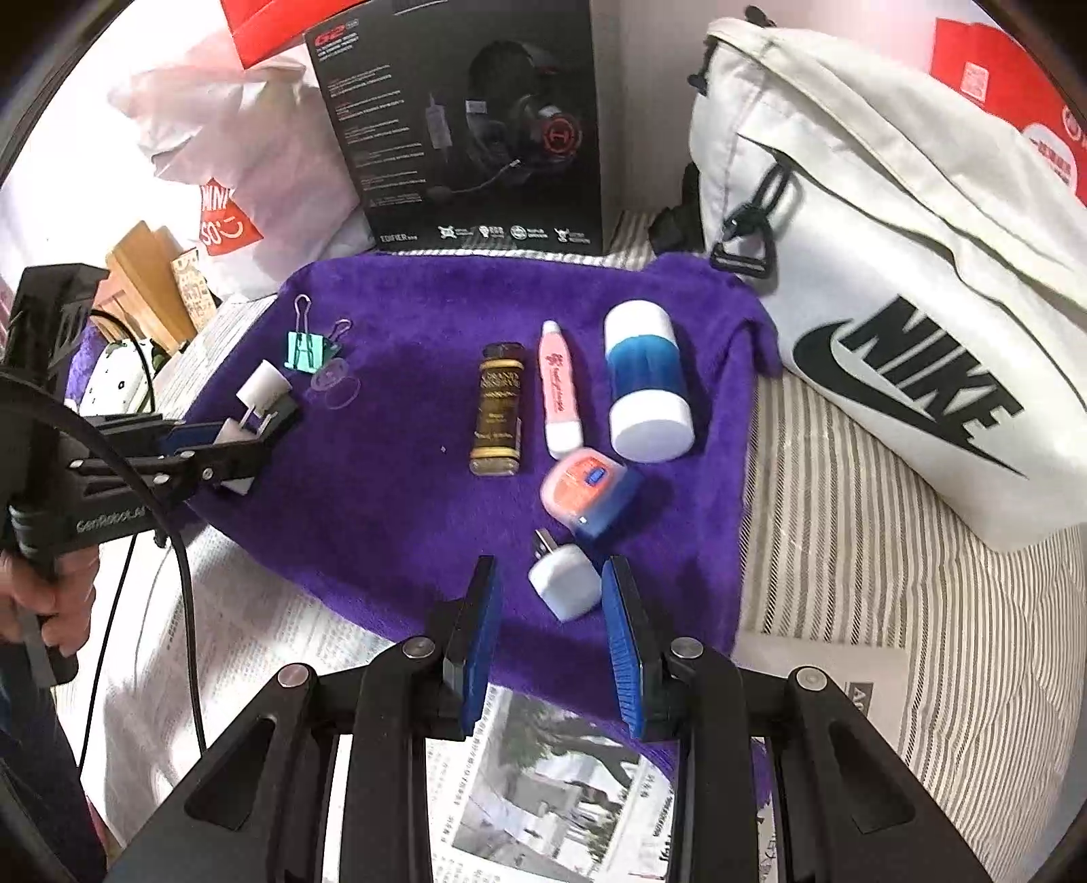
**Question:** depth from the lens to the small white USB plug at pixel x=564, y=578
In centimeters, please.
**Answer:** Approximately 14.7 centimeters.

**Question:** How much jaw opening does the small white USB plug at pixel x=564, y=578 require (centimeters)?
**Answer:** About 2.3 centimeters, judging by the image.

